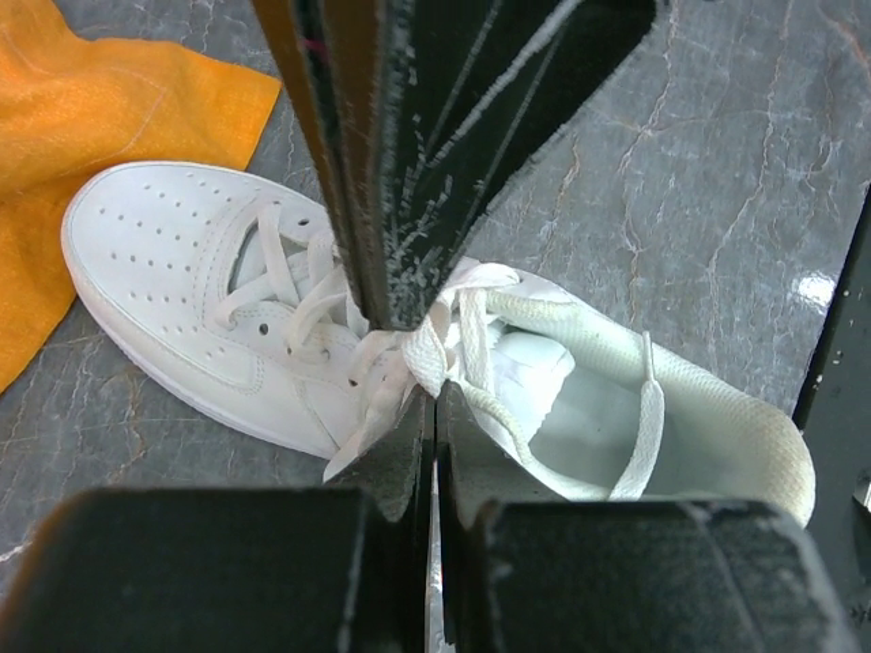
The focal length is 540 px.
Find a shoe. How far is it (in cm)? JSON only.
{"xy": [204, 265], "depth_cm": 18.8}
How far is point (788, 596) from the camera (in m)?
0.030
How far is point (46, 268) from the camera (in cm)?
22.2
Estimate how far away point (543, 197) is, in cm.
28.1
